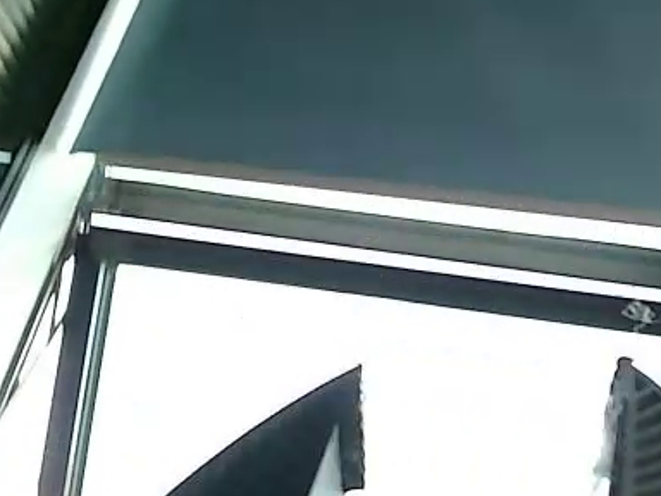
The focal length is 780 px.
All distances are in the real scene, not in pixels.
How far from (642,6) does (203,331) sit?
900 mm

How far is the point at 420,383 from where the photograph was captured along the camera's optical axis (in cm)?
131.6

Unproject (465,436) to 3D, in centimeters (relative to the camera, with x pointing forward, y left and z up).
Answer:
(127.9, -22.5, -31.5)

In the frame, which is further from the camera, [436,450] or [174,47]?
[436,450]

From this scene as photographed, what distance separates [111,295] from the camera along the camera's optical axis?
1445 millimetres

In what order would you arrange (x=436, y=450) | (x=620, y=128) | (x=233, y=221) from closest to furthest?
(x=620, y=128) → (x=436, y=450) → (x=233, y=221)

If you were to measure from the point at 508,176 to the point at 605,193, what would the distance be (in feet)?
0.335

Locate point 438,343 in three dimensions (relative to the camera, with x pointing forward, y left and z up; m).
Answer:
(1.329, -0.186, -0.165)

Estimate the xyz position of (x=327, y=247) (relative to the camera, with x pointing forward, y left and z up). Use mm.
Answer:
(1391, 4, 1)

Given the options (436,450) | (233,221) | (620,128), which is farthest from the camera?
(233,221)

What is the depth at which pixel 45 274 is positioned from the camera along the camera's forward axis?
1373 millimetres

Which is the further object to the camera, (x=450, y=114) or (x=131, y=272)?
(x=131, y=272)

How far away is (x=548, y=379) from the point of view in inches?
50.41

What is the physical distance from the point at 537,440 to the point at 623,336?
0.759ft

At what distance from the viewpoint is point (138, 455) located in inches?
53.88

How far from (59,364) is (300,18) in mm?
842

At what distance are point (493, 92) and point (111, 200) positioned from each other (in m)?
0.849

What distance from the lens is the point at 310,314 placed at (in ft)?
4.535

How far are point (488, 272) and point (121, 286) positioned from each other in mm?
658

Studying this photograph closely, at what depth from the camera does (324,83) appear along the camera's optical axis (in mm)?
839

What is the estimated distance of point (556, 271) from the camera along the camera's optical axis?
1.316 m

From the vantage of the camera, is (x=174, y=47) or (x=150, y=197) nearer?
(x=174, y=47)

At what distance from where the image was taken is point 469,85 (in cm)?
83.9
